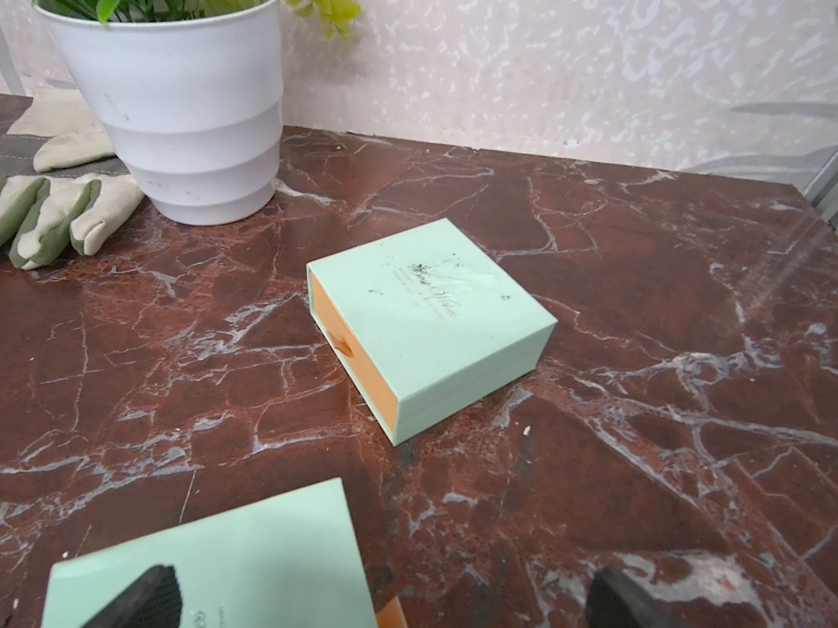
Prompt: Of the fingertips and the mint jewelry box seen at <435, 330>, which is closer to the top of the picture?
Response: the mint jewelry box seen at <435, 330>

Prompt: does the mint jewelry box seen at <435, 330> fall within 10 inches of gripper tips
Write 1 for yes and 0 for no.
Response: 1

